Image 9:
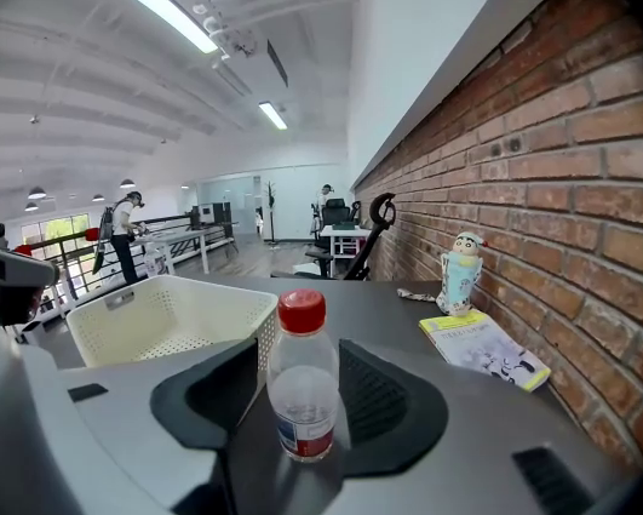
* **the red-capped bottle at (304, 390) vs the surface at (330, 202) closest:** red-capped bottle at (304, 390)
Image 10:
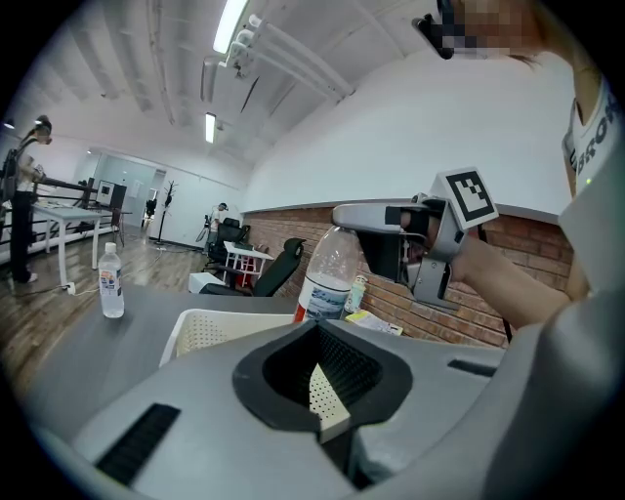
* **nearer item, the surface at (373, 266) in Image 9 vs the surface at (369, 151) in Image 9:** surface at (369, 151) in Image 9
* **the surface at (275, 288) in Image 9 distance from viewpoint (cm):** 63
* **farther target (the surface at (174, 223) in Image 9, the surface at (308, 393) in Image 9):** surface at (174, 223) in Image 9
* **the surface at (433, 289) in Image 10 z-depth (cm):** 13
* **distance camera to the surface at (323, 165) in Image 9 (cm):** 460
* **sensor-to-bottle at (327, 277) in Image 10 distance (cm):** 17
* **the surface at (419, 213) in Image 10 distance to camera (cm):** 14
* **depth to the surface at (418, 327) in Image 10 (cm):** 60
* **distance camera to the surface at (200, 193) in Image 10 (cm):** 363
